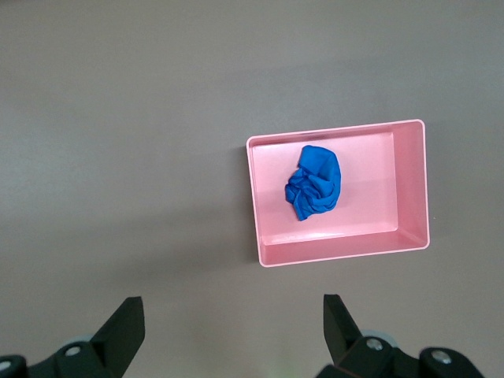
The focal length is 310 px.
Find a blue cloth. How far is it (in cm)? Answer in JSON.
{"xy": [313, 188], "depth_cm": 59.6}
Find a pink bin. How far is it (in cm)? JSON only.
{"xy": [380, 213], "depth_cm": 65.1}
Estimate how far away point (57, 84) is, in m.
0.610
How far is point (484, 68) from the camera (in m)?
0.617
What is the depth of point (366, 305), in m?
0.678
